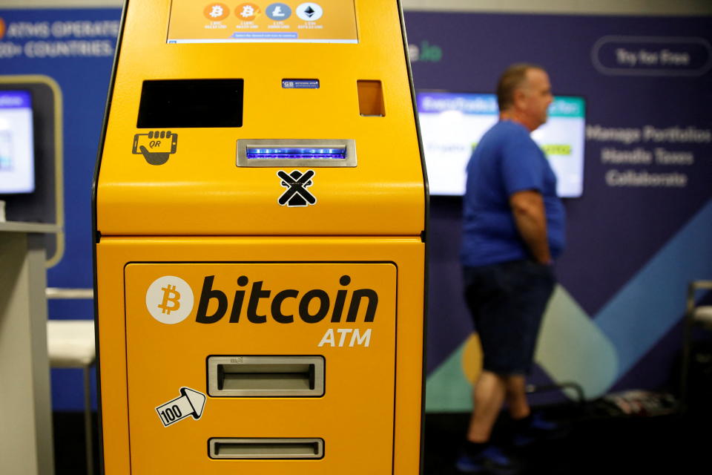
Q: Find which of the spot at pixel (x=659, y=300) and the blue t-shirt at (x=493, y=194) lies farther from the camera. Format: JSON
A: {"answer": "spot at pixel (x=659, y=300)"}
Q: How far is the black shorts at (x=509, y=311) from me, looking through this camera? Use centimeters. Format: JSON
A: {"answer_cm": 243}
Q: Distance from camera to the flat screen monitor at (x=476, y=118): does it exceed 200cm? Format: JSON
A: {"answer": true}
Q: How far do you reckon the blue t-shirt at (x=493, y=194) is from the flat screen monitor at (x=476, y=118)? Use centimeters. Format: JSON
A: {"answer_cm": 91}
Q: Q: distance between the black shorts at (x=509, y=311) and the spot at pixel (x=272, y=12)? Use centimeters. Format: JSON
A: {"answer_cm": 148}
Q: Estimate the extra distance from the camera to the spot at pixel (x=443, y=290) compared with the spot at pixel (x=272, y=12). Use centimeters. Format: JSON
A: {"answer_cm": 161}
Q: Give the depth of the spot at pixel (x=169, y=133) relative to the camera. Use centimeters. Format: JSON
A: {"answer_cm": 156}
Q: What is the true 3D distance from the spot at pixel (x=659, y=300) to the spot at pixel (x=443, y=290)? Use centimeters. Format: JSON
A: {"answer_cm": 131}
